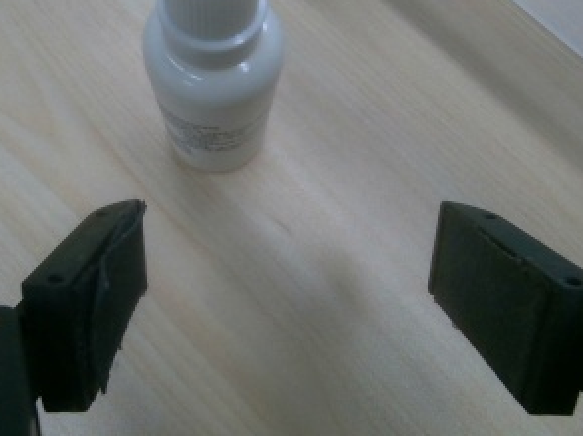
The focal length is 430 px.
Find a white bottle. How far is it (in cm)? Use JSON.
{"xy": [211, 36], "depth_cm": 7.8}
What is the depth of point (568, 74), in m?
0.152
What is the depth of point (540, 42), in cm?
15.5
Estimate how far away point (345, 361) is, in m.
0.126
